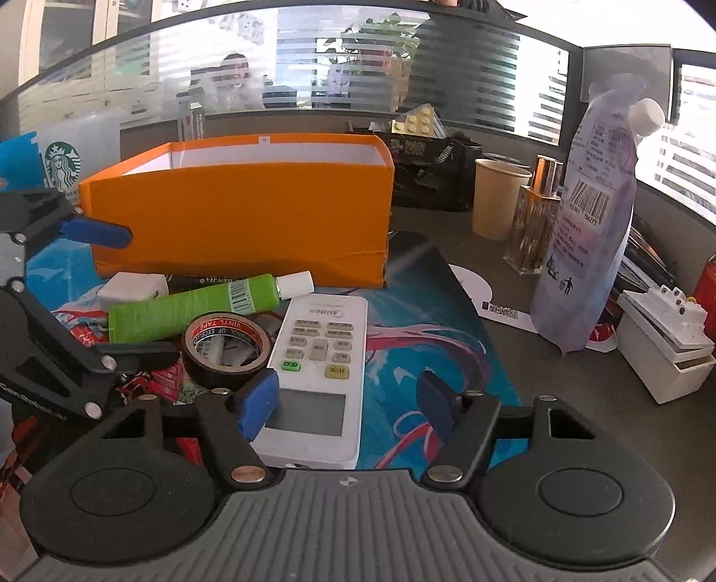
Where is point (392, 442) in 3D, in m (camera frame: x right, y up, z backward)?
(0.024, -0.075, -0.161)

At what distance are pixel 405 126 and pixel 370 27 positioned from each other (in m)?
0.189

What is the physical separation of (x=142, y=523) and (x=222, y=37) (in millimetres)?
657

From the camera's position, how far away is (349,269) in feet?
0.881

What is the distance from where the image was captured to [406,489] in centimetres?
5.0

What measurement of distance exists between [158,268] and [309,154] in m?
0.237

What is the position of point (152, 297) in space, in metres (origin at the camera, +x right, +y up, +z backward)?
(-0.152, 0.001, -0.232)

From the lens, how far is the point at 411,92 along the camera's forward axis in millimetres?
477

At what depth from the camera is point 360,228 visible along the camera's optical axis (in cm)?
25.0

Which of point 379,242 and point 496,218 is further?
point 496,218

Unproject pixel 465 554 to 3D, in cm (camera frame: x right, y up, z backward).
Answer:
(1.7, -3.6, -3.4)

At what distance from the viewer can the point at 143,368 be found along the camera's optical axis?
0.147m

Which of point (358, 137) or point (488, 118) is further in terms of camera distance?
point (488, 118)

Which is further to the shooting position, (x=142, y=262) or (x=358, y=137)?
(x=358, y=137)

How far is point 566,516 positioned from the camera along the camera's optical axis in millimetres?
36

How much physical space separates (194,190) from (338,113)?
1.211 feet

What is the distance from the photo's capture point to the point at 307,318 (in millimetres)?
217

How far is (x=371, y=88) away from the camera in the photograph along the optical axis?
479mm

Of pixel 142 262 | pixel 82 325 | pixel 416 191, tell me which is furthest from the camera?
pixel 416 191

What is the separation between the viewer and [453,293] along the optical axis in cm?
28.1

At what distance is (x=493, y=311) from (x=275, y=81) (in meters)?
0.503

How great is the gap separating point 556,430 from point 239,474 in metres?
0.076

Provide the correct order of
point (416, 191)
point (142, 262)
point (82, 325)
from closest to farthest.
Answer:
1. point (82, 325)
2. point (142, 262)
3. point (416, 191)
